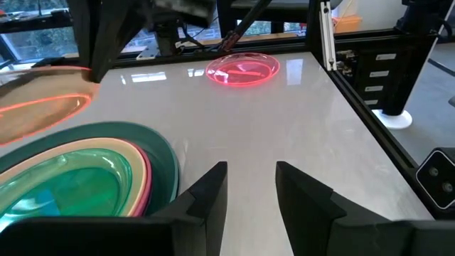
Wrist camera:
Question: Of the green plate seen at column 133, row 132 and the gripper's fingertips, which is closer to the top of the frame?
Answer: The green plate seen at column 133, row 132

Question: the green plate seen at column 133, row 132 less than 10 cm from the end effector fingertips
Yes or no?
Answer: No

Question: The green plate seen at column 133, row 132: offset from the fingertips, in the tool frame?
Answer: Left 13.8 cm, down 5.1 cm, forward 18.8 cm

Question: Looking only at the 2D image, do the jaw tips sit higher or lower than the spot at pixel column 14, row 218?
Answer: Higher

